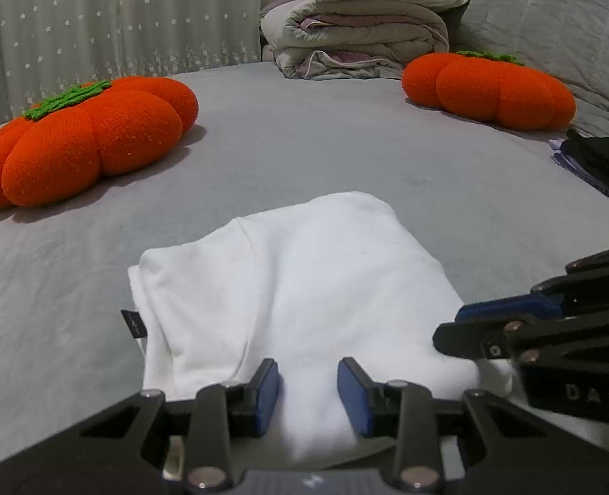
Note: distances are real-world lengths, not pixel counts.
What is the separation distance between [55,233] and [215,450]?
35.2 cm

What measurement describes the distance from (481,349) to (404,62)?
1056 mm

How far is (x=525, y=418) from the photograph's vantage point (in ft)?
0.23

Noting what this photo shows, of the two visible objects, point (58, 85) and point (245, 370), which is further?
point (58, 85)

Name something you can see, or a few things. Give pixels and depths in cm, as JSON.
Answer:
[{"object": "white garment", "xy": [299, 282], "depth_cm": 19.4}, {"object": "grey bed", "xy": [329, 145], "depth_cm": 47.4}]

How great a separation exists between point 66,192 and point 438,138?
0.52 m

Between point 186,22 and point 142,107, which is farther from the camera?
point 186,22

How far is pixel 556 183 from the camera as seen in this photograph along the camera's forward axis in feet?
1.33

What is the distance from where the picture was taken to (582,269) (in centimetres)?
13.3

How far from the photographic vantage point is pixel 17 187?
319mm

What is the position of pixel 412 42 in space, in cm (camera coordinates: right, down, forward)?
(31.9, -63.0, 93.2)

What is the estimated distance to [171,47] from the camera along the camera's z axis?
1.95m

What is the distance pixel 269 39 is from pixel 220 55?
1.15 meters

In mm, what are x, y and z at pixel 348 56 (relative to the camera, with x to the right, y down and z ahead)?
(122, -554, 933)

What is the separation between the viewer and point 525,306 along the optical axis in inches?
5.12

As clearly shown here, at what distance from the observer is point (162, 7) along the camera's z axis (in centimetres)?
177.5

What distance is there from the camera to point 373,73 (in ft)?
3.11

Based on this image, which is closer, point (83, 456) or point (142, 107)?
point (83, 456)
